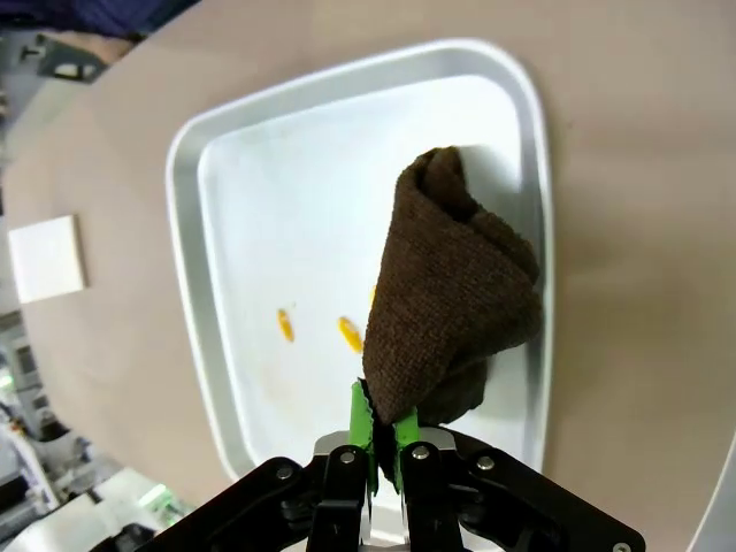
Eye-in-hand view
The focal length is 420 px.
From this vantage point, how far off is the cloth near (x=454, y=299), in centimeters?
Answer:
11.9
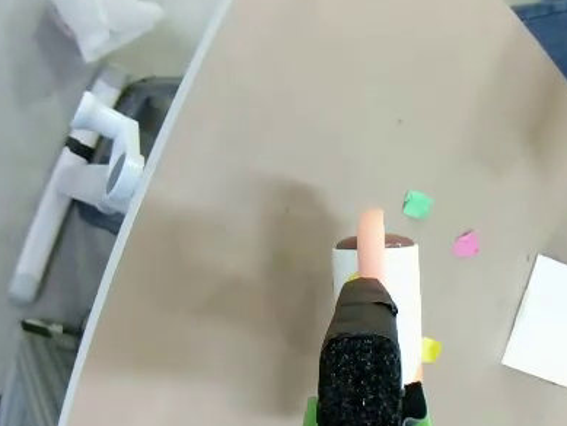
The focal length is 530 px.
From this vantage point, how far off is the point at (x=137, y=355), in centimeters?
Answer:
24.7
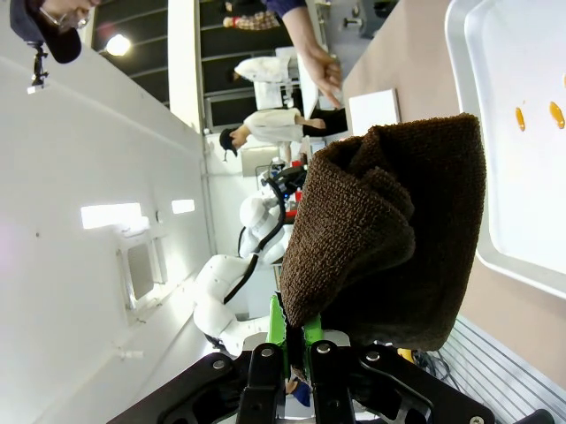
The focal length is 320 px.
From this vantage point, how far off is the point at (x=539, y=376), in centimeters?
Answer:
39.1
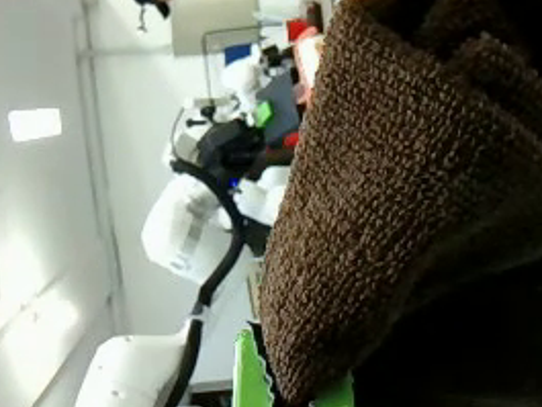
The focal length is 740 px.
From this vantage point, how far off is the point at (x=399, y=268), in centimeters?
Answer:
11.5
